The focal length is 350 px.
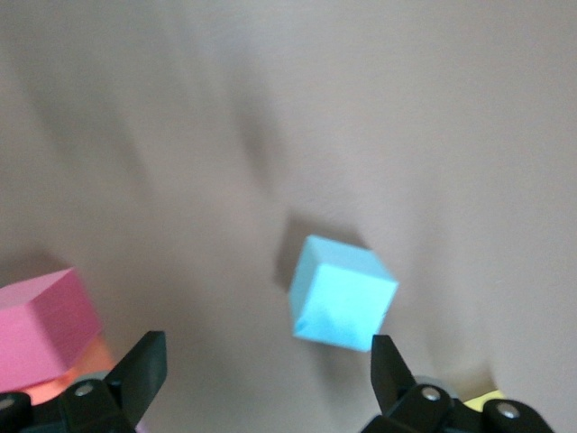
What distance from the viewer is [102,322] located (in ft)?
0.983

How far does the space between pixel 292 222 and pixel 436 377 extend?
0.220 m

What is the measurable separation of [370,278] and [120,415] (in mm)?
176

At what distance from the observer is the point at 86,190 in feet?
0.876

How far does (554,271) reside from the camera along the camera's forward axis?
325 mm

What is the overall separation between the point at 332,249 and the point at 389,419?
0.611ft

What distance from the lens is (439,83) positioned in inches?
10.56

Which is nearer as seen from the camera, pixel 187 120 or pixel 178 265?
pixel 187 120

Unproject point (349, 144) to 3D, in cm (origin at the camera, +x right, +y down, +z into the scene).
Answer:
(4.6, -5.9, 27.5)

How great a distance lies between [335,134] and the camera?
0.893ft

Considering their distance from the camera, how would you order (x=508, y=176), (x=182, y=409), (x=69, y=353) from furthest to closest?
(x=182, y=409) → (x=508, y=176) → (x=69, y=353)

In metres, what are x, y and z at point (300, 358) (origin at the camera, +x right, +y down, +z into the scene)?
(0.009, 0.129, 0.326)

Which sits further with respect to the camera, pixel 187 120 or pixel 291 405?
pixel 291 405

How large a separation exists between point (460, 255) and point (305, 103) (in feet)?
0.626

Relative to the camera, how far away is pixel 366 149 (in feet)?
0.910

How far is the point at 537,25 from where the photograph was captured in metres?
0.263

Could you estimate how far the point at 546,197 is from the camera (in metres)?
0.303
